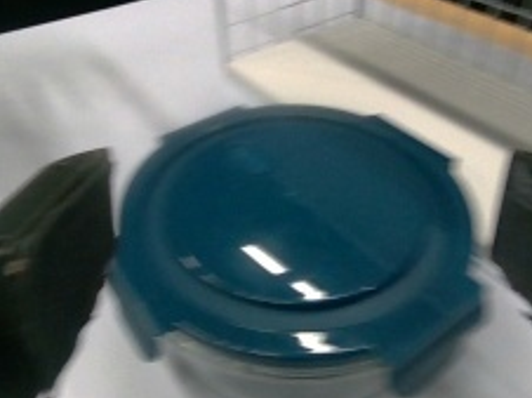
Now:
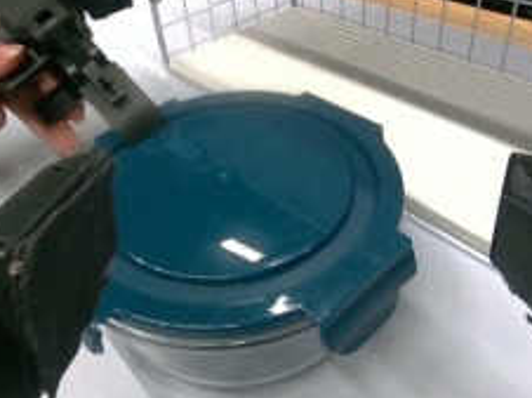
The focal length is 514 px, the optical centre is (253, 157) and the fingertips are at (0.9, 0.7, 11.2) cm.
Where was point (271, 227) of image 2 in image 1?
[334, 256]
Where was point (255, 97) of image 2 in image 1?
[322, 113]
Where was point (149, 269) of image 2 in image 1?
[206, 284]
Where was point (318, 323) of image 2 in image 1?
[388, 365]
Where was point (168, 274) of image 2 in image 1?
[225, 291]
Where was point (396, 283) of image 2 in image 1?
[463, 334]
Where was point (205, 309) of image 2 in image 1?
[264, 335]
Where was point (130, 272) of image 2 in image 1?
[187, 283]
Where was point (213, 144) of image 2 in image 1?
[277, 160]
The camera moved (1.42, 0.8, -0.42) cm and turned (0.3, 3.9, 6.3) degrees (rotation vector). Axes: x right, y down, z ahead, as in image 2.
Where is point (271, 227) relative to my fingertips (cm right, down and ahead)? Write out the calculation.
Match in image 1: (334, 256)
Lens distortion: small
Without the rotation = (334, 256) rotated by (-0.3, -3.9, -6.3) degrees = (309, 250)
Disparity in x = 309 - 271 = 38 px
Pixels from centre = 309 - 253 = 56 px
Depth = (focal length * move right - pixels from centre * move ahead) / disparity = (514 * 1.42 - 56 * (-0.42)) / 38 = (729.88 - (-23.52)) / 38 = 753.4 / 38 = 19.8 cm
Right of the camera = (x - centre x) * depth / focal length = (271 - 253) * 19.8 / 514 = 0.7 cm
Down from the camera = (y - centre y) * depth / focal length = (227 - 157) * 19.8 / 514 = 2.7 cm
From the fingertips = (right, down, depth) - fingertips = (0.7, 2.7, 19.8) - (0.9, 0.7, 11.2) = (-0.2, 2.0, 8.6) cm
Would closing now pinch that exact spot? no
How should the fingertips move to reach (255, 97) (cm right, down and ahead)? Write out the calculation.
Match in image 1: (322, 113)
Lens distortion: small
Without the rotation = (322, 113) rotated by (-0.3, -3.9, -6.3) degrees = (282, 111)
Disparity in x = 282 - 255 = 27 px
Pixels from centre = 282 - 253 = 29 px
Depth = (focal length * move right - pixels from centre * move ahead) / disparity = (514 * 1.42 - 29 * (-0.42)) / 27 = (729.88 - (-12.18)) / 27 = 742.06 / 27 = 27.5 cm
Right of the camera = (x - centre x) * depth / focal length = (255 - 253) * 27.5 / 514 = 0.1 cm
Down from the camera = (y - centre y) * depth / focal length = (97 - 157) * 27.5 / 514 = -3.2 cm
From the fingertips = (right, down, depth) - fingertips = (0.1, -3.2, 27.5) - (0.9, 0.7, 11.2) = (-0.8, -3.9, 16.3) cm
Would closing now pinch that exact spot? no
